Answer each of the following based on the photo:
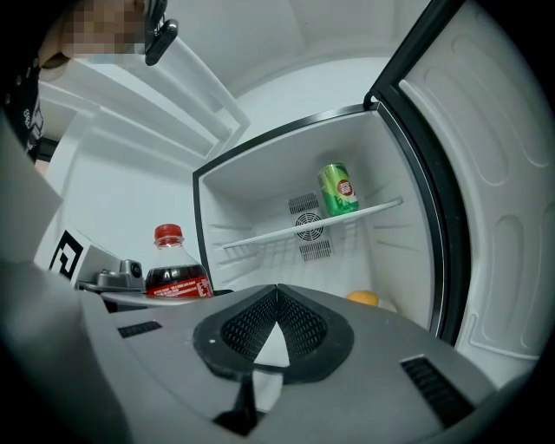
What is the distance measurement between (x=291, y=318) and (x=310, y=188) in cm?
36.4

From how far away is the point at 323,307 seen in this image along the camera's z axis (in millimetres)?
66

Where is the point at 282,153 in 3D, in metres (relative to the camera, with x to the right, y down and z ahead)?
(0.010, -0.136, 0.239)

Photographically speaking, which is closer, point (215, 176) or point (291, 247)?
point (215, 176)

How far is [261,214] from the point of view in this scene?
43.4cm

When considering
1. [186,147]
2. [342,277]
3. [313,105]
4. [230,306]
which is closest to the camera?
[230,306]

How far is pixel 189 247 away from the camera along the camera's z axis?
773 mm

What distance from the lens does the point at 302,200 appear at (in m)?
0.396

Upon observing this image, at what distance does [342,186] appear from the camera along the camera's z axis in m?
0.233

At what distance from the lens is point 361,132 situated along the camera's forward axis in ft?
0.643

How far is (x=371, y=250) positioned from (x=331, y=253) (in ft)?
0.382

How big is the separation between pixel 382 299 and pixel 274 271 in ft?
1.064

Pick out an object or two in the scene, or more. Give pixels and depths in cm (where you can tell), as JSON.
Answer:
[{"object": "green can", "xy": [337, 190], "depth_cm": 23.6}, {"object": "bottle", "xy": [178, 273], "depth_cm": 8.8}, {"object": "wire shelf", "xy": [303, 228]}]

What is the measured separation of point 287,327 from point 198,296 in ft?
0.248

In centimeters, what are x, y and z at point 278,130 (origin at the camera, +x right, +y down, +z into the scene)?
(0.3, -16.3, 20.3)

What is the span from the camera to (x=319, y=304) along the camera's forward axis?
0.227 ft

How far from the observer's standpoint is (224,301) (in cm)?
7.2

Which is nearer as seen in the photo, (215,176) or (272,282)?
(215,176)
